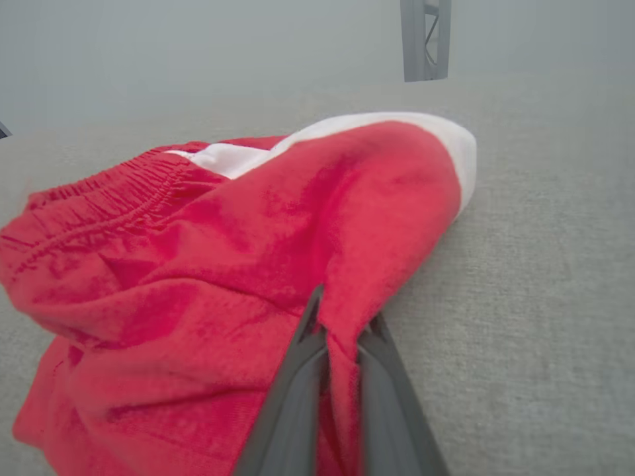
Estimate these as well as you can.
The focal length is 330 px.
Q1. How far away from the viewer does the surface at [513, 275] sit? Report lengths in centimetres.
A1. The camera sees the surface at [513, 275] at a depth of 12.3 centimetres.

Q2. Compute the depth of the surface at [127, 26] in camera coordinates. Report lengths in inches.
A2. Looking through the camera, the surface at [127, 26] is about 23.9 inches away.

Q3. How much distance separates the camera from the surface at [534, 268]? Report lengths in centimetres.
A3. The range from the camera to the surface at [534, 268] is 12.3 centimetres.

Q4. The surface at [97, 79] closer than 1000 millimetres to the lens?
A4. yes

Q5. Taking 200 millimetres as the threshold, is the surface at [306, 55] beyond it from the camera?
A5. yes

